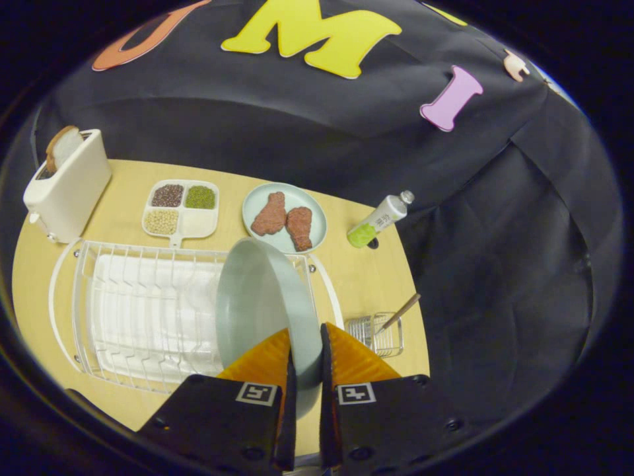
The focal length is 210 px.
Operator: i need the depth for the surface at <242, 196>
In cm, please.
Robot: Looks like 50.5 cm.
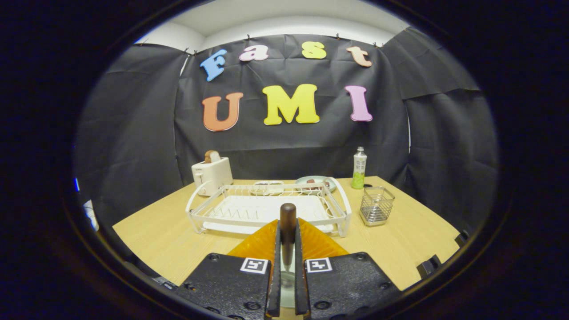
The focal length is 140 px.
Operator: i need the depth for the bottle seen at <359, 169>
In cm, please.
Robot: Looks like 59.1 cm.
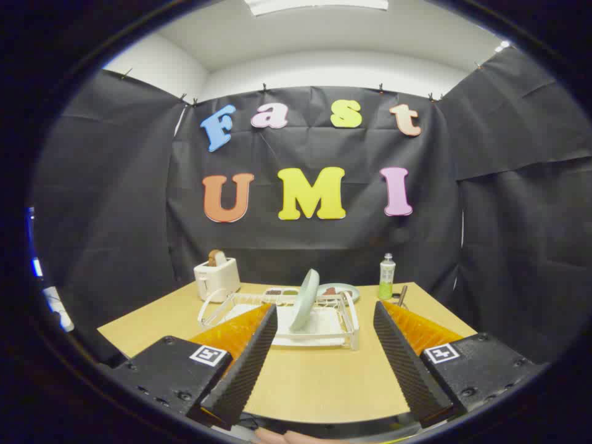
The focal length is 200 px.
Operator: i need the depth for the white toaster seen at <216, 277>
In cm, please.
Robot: Looks like 69.2 cm.
